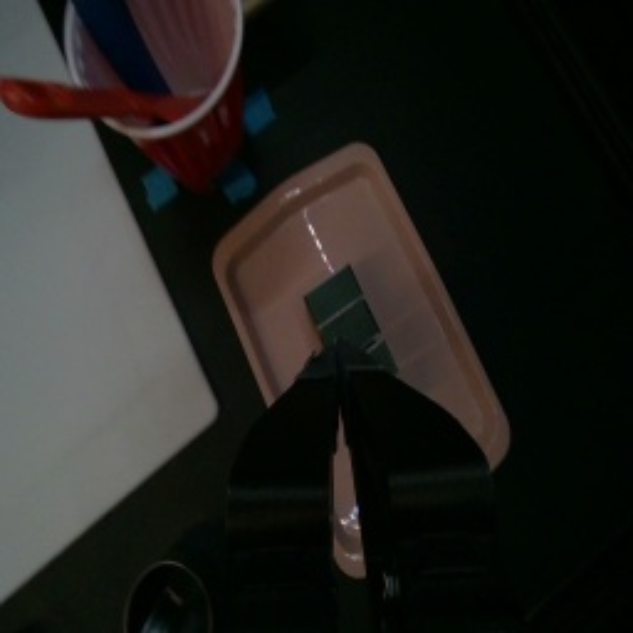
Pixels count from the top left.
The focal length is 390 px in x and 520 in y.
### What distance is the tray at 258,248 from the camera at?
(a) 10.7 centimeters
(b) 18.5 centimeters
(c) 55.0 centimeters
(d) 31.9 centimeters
d

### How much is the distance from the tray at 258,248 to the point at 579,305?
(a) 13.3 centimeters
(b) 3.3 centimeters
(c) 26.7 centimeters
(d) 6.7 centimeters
c

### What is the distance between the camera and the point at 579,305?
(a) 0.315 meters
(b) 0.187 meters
a

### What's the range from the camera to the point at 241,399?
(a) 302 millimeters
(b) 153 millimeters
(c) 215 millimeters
a

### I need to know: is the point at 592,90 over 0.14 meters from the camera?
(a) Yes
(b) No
a

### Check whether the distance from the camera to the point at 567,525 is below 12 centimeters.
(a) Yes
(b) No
b

